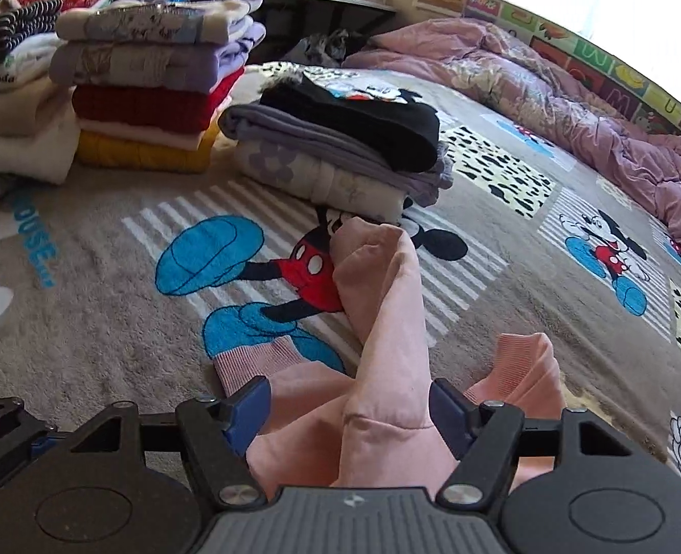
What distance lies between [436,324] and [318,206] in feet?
0.653

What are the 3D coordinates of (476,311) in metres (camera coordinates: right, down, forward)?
(0.141, 0.035, 0.376)

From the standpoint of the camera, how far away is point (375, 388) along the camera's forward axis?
16.8cm

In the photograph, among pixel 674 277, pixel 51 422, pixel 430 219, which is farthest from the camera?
pixel 674 277

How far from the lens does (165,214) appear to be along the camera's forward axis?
0.371m

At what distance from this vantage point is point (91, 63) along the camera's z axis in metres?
0.305

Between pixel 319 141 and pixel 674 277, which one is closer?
pixel 319 141

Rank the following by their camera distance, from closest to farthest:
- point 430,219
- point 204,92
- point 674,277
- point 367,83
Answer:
point 204,92
point 430,219
point 674,277
point 367,83

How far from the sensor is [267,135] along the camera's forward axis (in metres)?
0.413

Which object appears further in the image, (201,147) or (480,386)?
(201,147)

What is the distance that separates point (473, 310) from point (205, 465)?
35.3 cm

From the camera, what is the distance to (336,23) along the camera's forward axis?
174.8 centimetres

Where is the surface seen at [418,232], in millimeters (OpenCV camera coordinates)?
(94, -54, 452)

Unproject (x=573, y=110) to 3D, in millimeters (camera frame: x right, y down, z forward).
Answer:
(808, -593, 1057)

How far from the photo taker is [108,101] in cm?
35.0

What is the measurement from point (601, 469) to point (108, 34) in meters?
0.479

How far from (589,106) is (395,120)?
1220 mm

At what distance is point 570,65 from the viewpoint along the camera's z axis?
118.4 centimetres

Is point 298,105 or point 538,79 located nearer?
point 298,105

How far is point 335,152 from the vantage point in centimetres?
41.0

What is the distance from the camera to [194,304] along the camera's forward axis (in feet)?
0.983

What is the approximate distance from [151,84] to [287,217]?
22.0 cm

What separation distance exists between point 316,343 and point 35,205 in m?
0.365
